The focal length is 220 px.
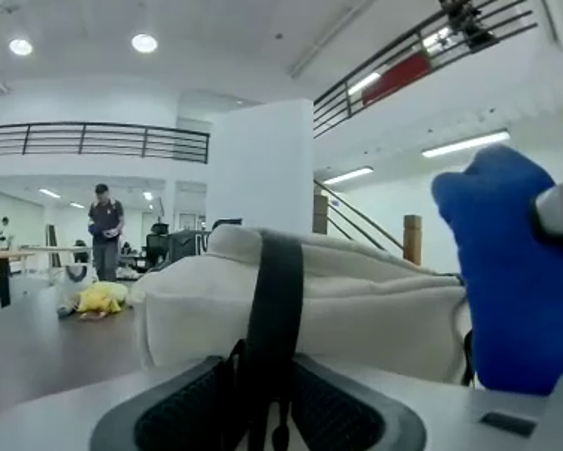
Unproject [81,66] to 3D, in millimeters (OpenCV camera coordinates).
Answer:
(-4753, -4142, 3706)

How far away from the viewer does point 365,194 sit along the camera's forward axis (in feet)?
15.204

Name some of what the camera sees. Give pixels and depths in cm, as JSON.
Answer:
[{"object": "backpack", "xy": [374, 308], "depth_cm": 11.5}]

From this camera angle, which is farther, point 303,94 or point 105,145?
point 303,94

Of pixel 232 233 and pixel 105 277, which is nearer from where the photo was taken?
pixel 232 233

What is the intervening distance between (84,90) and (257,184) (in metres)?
5.663

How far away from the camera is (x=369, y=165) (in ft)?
14.053

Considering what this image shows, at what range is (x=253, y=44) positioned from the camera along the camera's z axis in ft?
16.316

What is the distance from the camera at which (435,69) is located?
7.080 feet

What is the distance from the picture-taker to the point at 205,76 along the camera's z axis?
524.7 cm

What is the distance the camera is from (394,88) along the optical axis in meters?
2.691

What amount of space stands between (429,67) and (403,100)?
52.6 centimetres

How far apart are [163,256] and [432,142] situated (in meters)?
4.493

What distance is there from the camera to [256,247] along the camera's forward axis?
0.408ft

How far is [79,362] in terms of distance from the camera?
0.191 m

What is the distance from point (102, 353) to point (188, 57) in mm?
6824

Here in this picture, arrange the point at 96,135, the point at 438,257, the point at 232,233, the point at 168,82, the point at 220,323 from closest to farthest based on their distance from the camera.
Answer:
the point at 220,323
the point at 232,233
the point at 438,257
the point at 96,135
the point at 168,82

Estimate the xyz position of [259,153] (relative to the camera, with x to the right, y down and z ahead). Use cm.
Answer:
(-21.3, -72.4, 219.6)
